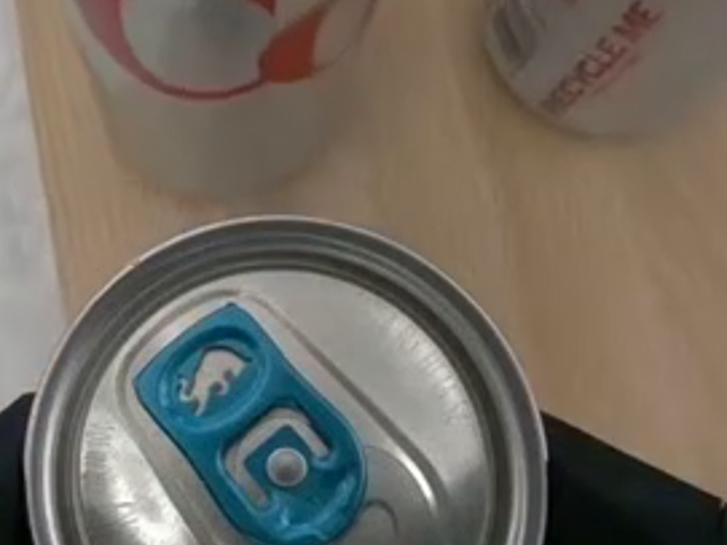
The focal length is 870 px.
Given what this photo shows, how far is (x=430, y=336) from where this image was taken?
90mm

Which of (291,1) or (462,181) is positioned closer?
(291,1)

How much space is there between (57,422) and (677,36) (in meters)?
0.160

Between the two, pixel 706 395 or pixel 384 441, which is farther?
pixel 706 395

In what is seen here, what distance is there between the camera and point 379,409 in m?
0.087

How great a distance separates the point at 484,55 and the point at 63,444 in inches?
7.98

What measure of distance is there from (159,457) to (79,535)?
11 mm

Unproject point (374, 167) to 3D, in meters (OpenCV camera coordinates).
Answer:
(0.002, -0.029, 0.247)

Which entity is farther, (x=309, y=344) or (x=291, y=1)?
(x=291, y=1)

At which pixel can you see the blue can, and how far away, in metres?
(283, 476), 0.084 metres

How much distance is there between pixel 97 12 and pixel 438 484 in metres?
0.101

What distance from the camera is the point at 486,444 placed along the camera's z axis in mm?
87

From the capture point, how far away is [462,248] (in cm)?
24.4

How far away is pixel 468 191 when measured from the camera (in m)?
0.249

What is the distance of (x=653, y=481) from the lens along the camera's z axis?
87 millimetres

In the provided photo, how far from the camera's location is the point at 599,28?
20.6 centimetres

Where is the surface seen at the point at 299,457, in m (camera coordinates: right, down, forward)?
(-0.006, 0.018, 0.084)

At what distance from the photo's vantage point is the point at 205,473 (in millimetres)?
82
